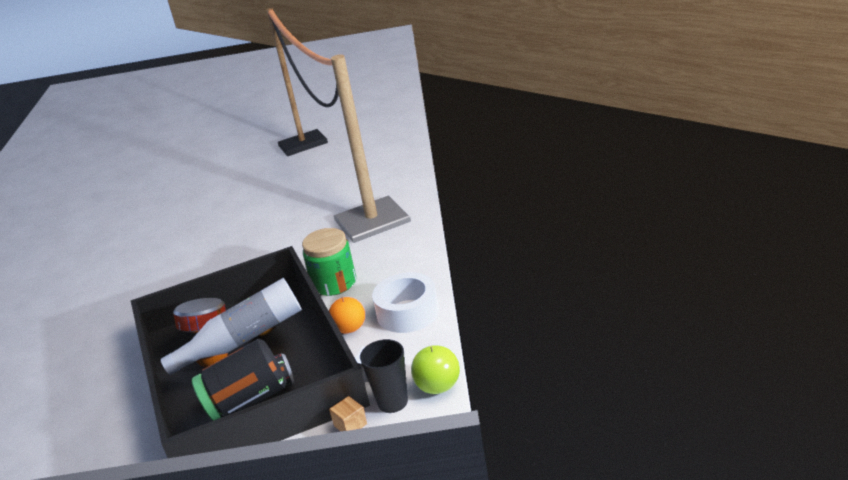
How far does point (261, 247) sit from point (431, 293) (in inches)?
18.16

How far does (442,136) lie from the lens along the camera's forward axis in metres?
4.26

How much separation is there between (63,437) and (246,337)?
325 millimetres

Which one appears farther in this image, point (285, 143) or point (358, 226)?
point (285, 143)

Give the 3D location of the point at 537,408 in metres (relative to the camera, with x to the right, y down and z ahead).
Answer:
(0.334, 0.496, 2.656)

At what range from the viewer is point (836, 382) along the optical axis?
256.4 cm

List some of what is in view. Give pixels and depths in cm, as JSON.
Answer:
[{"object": "cube", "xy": [348, 415], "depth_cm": 131.4}, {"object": "jar", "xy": [329, 261], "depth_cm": 159.3}]

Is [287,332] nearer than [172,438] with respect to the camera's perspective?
No

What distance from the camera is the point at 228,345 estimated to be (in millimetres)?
1434

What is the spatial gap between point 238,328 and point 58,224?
2.708 feet

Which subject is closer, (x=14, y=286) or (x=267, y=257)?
(x=267, y=257)

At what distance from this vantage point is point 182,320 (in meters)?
1.49

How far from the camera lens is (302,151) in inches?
85.16

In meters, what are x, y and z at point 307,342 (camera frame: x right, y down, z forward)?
(-0.197, 0.174, 1.529)

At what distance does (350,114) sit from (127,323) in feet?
1.86

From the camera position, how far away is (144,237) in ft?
6.32

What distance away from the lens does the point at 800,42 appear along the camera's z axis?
3526mm

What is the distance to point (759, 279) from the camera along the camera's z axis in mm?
3006
